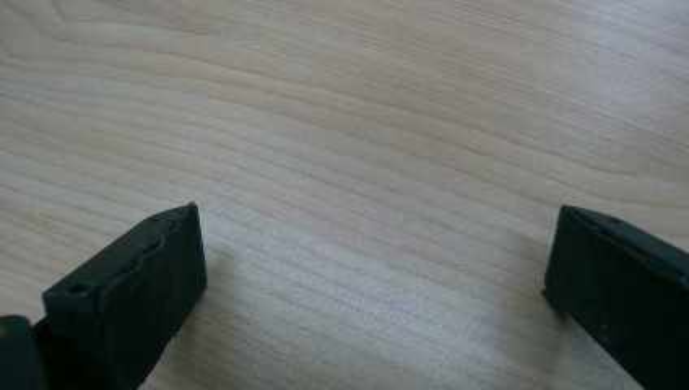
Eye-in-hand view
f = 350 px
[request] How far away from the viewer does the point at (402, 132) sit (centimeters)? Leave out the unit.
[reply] 11.8
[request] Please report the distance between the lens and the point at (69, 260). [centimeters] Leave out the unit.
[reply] 9.9
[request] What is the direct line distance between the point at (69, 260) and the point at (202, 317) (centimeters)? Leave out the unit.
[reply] 4.3
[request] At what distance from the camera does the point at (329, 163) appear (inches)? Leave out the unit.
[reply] 4.5
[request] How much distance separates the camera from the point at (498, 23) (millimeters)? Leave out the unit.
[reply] 142
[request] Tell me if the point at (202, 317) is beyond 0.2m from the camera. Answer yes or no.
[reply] No.
